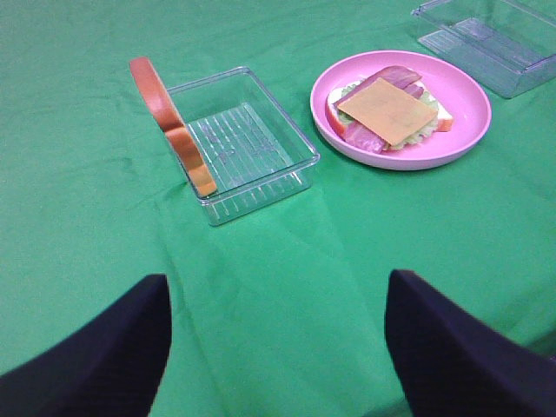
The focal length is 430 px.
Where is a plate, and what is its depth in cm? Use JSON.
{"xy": [456, 90], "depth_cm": 54.9}
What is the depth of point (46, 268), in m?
0.421
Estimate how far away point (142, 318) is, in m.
0.097
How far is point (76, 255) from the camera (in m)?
0.429
